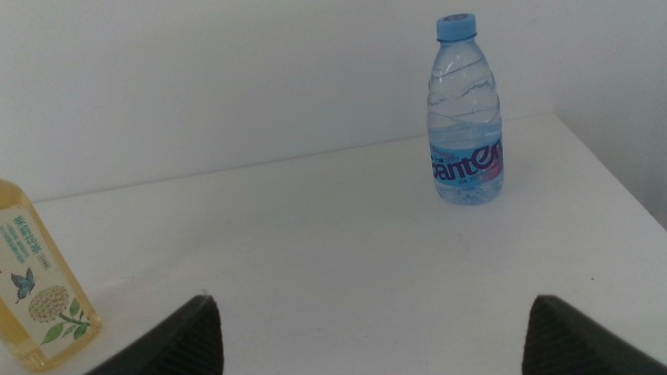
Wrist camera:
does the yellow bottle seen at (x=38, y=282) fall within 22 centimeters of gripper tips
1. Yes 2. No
2. No
